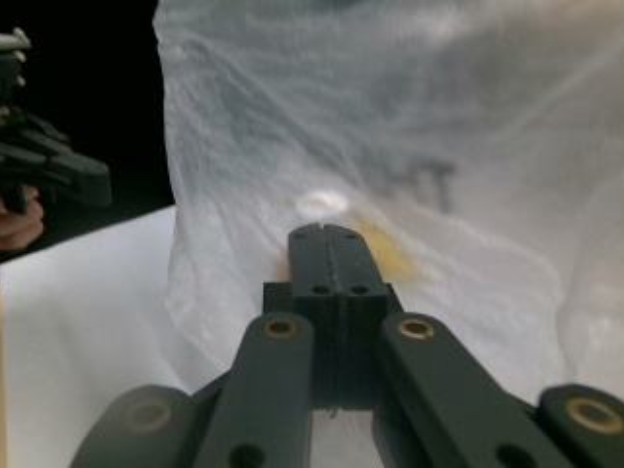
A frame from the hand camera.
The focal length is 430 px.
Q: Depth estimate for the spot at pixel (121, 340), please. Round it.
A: 38 cm
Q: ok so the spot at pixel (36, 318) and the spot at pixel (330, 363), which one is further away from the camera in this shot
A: the spot at pixel (36, 318)
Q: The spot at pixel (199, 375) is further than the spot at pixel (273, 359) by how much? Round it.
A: 28 cm
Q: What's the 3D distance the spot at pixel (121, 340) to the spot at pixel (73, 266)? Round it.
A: 17 cm
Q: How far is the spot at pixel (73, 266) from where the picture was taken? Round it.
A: 49 cm
